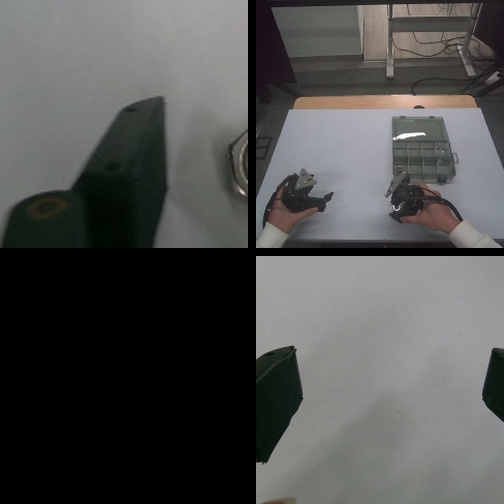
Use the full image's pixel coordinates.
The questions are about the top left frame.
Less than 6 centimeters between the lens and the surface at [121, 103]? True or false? false
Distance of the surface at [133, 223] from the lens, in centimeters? 7.0 centimeters
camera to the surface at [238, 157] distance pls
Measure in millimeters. 99 millimeters
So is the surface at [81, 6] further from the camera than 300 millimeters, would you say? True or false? false
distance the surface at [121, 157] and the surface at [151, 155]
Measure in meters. 0.010 meters
